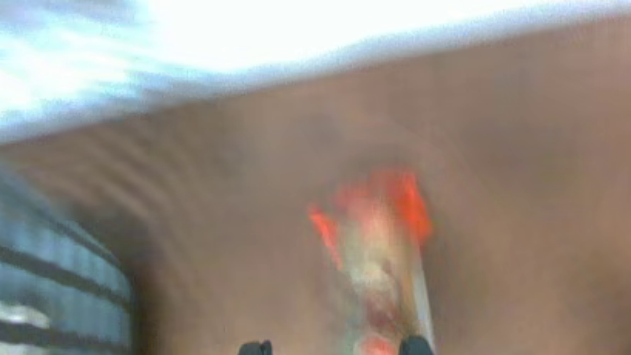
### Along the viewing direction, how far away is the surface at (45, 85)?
45 centimetres

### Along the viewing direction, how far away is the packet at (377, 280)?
38 centimetres

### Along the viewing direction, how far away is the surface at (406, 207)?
40 centimetres

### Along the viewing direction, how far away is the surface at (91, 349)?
32 centimetres

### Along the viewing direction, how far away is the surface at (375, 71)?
45 centimetres

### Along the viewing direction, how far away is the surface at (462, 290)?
37 centimetres

